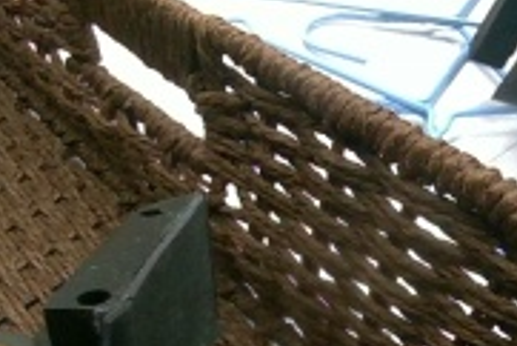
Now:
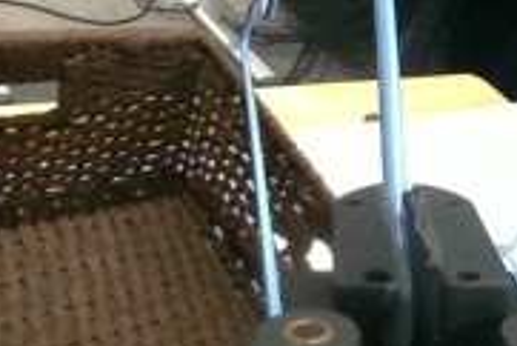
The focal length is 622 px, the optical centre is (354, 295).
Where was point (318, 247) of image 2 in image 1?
[100, 38]
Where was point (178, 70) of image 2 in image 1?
out of view
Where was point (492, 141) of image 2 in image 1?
out of view
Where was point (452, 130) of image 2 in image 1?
out of view
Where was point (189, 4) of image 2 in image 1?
out of view
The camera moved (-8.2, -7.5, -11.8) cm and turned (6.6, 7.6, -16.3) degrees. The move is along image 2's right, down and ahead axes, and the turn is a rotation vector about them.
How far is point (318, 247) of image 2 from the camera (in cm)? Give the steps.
Match in image 1: (100, 38)
Lens distortion: small
Without the rotation = (100, 38) rotated by (-6.6, -7.6, 16.3) degrees = (89, 34)
Disparity in x = 89 - 318 = -229 px
Pixels from centre = 89 - 354 = -265 px
Depth = (focal length · move right - pixels from centre · move ahead) / disparity = (622 · (-8.2) - (-265) · (-11.8)) / (-229) = (-5100.4 - 3127) / (-229) = -8227.4 / (-229) = 35.9 cm
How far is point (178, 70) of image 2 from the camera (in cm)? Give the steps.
Match in image 1: out of view, so can't triangulate
Estimated depth ≈ 39.4 cm
